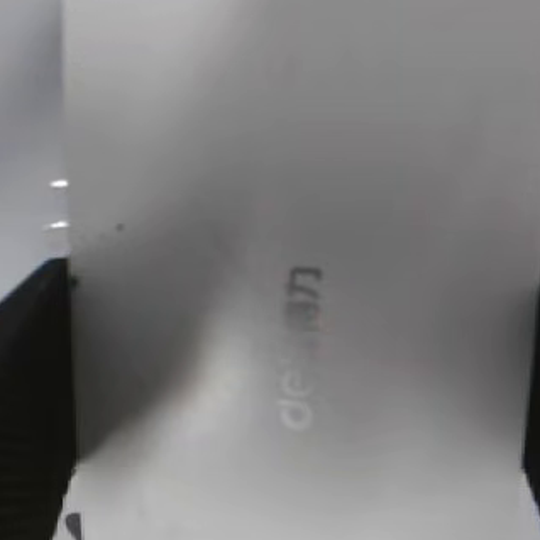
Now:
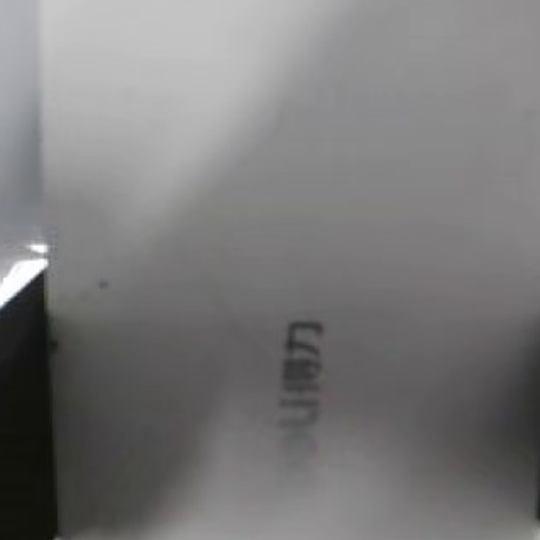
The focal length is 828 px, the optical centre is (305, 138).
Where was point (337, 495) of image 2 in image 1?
out of view
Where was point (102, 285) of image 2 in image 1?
moved
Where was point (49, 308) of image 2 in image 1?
on the gripper
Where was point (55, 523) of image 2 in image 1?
on the gripper
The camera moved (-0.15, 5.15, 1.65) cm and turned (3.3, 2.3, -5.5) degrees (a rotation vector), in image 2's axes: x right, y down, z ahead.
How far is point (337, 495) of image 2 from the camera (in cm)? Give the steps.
Same point in image 1: out of view, so can't triangulate
Estimated depth ≈ 10.4 cm
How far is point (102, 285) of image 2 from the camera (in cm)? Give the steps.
Same point in image 1: it moved, so can't triangulate
Estimated depth ≈ 9.9 cm
